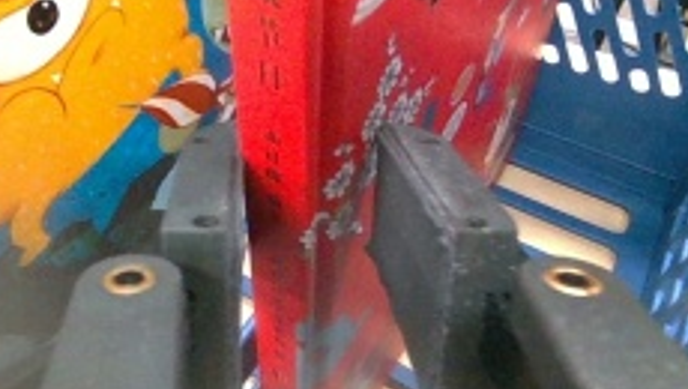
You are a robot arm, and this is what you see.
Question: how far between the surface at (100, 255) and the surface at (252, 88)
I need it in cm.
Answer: 13.2 centimetres

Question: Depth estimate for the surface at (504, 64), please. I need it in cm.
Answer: 19.8 centimetres

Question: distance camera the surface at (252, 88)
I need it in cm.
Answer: 8.0 centimetres

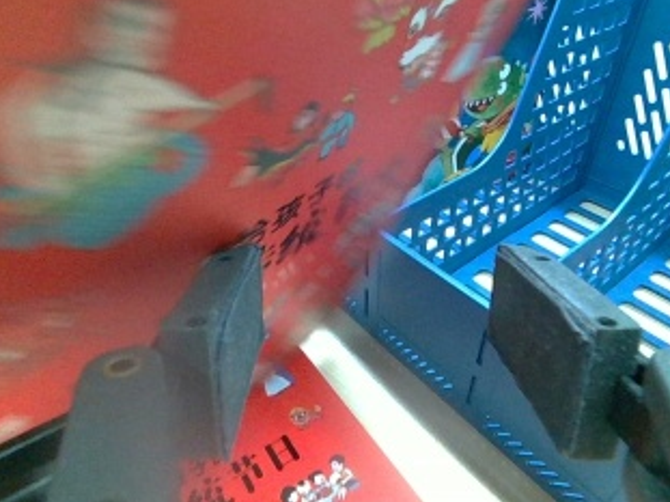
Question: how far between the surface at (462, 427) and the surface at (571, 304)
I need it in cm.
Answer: 18.8 centimetres

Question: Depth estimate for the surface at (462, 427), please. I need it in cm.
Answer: 25.7 centimetres

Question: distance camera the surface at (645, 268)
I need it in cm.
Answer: 33.5 centimetres

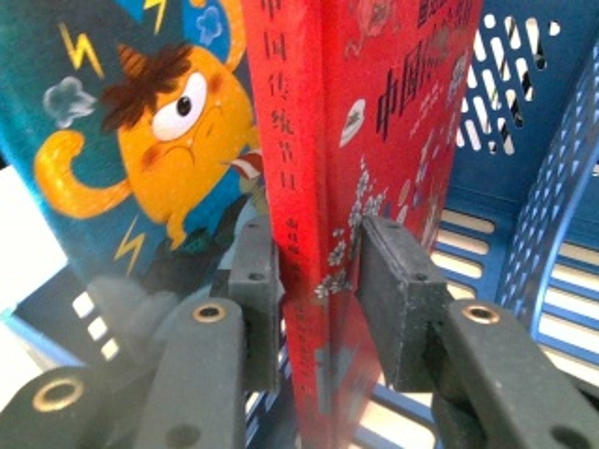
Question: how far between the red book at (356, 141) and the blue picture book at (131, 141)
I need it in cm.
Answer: 11.1 centimetres

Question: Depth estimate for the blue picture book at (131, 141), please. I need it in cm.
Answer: 16.2 centimetres

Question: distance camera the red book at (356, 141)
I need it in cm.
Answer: 8.7 centimetres

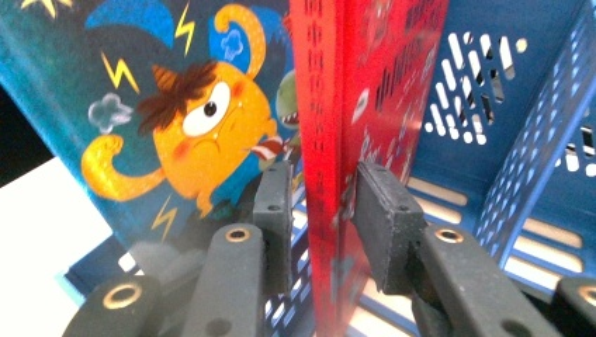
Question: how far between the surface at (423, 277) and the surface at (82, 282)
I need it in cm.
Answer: 16.3 centimetres

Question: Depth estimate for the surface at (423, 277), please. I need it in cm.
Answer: 6.9 centimetres

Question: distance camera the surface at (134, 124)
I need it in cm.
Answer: 13.9 centimetres

